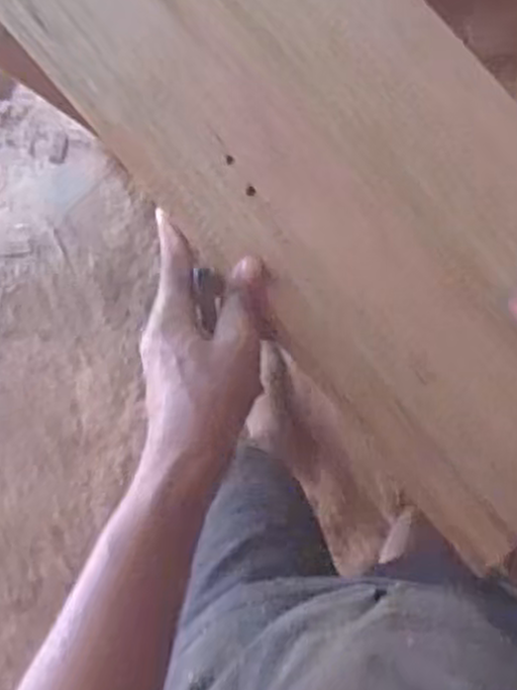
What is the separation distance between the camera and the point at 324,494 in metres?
1.24

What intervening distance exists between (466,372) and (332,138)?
6.74 inches

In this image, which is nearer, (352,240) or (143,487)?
(143,487)

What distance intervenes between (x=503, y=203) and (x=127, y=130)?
0.809ft

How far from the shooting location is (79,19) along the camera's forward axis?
50.2 centimetres

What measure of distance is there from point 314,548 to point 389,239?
39.2 cm

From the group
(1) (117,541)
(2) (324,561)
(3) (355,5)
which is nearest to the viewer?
(1) (117,541)

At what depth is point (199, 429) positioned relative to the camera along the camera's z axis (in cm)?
45.0

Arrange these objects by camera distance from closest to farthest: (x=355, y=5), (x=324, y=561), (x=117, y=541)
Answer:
(x=117, y=541)
(x=355, y=5)
(x=324, y=561)

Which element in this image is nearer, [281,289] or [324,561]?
[281,289]

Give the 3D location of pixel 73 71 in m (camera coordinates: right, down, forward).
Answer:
(-0.120, -0.179, 0.505)

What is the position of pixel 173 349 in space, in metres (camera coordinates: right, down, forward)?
(-0.047, 0.000, 0.460)

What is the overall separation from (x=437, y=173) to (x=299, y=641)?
328mm

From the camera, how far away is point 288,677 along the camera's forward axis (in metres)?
0.54

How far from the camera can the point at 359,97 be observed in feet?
1.58

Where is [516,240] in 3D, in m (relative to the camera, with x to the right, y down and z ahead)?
(0.165, -0.066, 0.481)

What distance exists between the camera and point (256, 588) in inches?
25.36

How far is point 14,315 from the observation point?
1.29 m

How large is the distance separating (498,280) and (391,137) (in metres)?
0.11

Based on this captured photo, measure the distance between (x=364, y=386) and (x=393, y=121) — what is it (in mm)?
170

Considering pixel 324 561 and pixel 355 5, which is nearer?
pixel 355 5

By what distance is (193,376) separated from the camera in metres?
0.45

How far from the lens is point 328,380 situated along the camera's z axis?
505 millimetres
